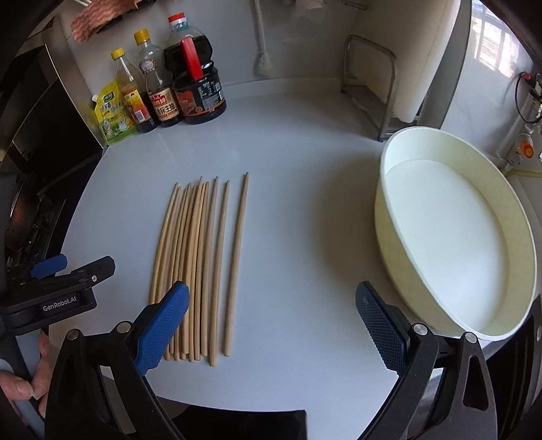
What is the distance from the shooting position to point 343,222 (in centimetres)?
24.5

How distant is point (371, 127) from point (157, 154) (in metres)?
0.43

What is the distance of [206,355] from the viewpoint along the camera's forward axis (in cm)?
18.1

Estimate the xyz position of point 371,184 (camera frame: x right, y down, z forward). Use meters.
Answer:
(0.142, -0.066, 0.270)

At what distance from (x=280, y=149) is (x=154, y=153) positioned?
0.26 m

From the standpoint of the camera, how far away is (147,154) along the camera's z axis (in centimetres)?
36.4

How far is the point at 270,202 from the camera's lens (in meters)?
0.27

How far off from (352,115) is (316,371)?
0.44 meters

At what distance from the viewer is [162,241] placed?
25.1 cm

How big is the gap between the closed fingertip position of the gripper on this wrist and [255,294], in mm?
91

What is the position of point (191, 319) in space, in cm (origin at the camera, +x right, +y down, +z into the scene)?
(-8.7, 9.6, 19.9)

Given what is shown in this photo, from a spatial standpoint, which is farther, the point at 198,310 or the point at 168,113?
the point at 168,113

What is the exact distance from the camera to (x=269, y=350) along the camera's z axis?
18.3 centimetres

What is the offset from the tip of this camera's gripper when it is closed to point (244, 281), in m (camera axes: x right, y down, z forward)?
(-0.031, 0.019, 0.092)

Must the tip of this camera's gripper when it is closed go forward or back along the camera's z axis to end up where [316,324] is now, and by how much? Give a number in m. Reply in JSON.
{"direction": "forward", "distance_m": 0.063}

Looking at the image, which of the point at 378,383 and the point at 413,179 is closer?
the point at 378,383

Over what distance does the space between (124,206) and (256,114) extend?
1.031ft

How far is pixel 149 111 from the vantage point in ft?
1.23

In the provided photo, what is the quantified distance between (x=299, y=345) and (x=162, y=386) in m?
0.17

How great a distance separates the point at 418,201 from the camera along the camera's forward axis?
0.717 feet

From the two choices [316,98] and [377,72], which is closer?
[377,72]

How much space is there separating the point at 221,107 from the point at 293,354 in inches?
18.07

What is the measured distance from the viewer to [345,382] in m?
0.16

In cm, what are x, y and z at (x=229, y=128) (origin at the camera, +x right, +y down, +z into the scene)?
(-8.4, -19.9, 36.6)

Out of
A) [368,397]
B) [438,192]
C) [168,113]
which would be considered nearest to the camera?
[368,397]

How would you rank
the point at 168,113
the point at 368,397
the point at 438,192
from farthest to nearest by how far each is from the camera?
the point at 168,113 → the point at 438,192 → the point at 368,397

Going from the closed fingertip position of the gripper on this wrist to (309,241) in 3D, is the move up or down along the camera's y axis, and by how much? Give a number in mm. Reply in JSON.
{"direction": "up", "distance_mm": 24}
